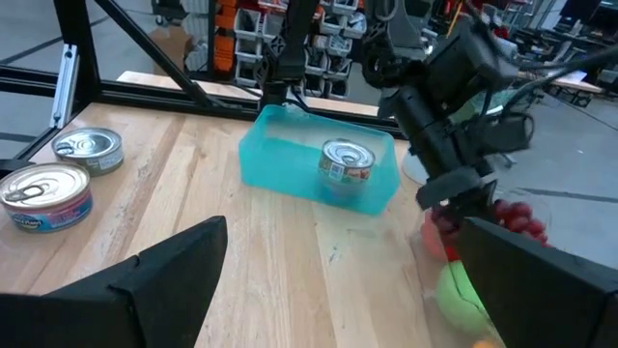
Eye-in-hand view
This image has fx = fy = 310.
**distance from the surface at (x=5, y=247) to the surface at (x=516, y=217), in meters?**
0.550 m

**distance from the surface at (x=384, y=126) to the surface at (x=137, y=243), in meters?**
0.581 m

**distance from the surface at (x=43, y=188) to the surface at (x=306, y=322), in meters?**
0.337 m

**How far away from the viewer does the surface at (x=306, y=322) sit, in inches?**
13.1 in

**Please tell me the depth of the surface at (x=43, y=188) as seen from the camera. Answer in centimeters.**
35.7 cm

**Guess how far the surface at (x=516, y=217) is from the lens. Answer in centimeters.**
32.9 cm

